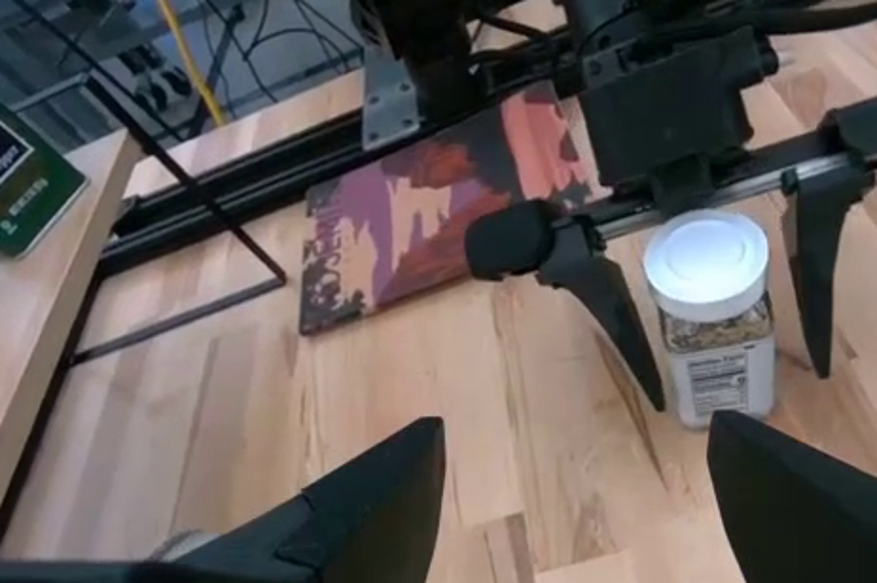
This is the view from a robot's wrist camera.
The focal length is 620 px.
| the white-lidded jar located at 707,250 offset from gripper (L/R) | 54mm to the right |
| the book located at 393,214 lateral side | left |
